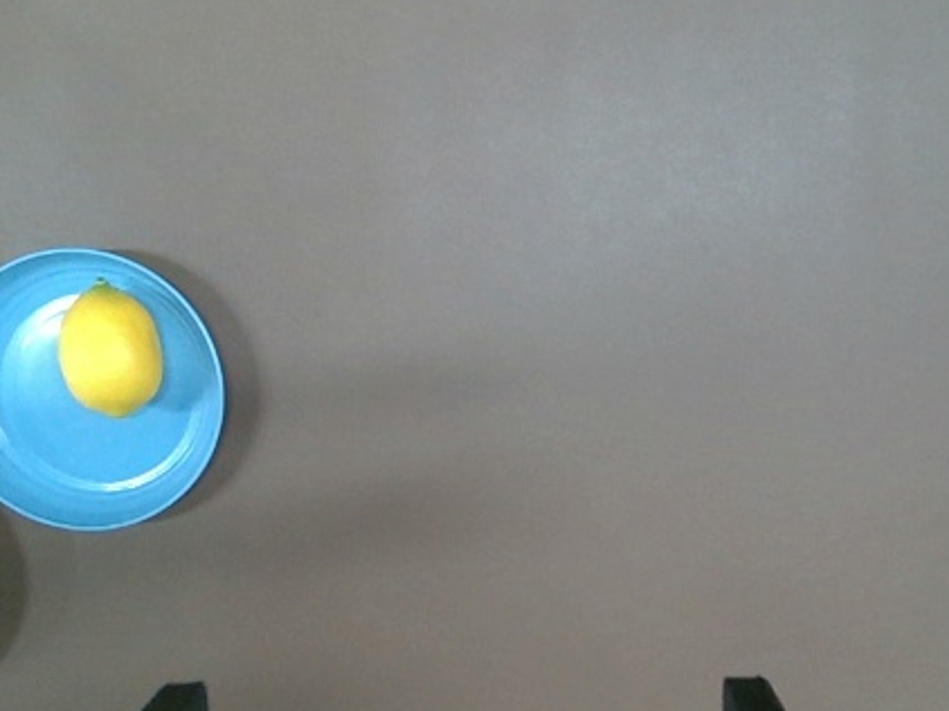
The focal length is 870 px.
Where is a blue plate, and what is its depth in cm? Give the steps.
Location: (68, 466)
Edges: (80, 248), (80, 529)
Span in pixels = 529 - 248 = 281 px
Real span ≈ 19.6 cm
Distance = focal length × real span / span in pixels = 870 × 19.6 / 281 = 60.7 cm
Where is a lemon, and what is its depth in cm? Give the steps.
Location: (109, 347)
Edges: (68, 310), (154, 396)
Span in pixels = √((154 - 68)² + (396 - 310)²) = 122 px
Real span ≈ 7.7 cm
Distance = focal length × real span / span in pixels = 870 × 7.7 / 122 = 54.9 cm
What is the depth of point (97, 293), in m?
0.58
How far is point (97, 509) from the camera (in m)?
0.61
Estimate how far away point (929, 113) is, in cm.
60.1
